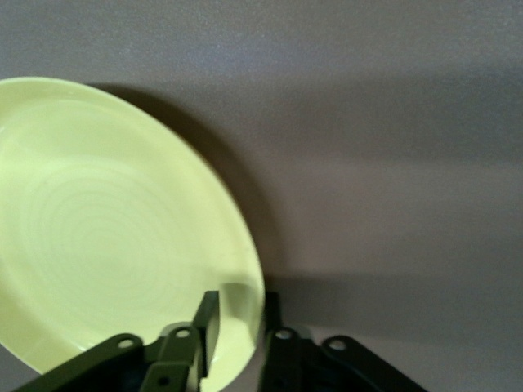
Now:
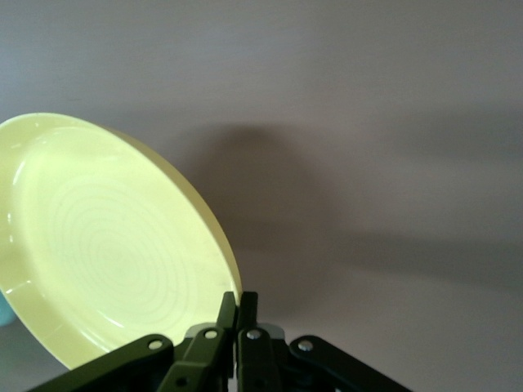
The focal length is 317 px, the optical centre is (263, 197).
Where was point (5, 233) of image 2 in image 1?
out of view
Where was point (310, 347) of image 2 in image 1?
on the gripper
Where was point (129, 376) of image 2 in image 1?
on the gripper
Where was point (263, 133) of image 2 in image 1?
out of view
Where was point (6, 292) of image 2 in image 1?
out of view
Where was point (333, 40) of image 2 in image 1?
out of view
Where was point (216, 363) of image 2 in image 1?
on the gripper
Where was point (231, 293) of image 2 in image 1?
on the gripper
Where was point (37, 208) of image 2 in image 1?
out of view
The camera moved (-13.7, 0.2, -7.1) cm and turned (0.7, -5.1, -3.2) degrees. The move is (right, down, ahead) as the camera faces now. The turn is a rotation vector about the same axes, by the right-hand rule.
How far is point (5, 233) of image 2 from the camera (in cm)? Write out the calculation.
Same point in image 1: out of view, so can't triangulate
Depth ≈ 21.0 cm
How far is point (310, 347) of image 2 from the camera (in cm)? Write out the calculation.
Same point in image 1: it moves with the camera, so can't triangulate
Depth ≈ 10.7 cm
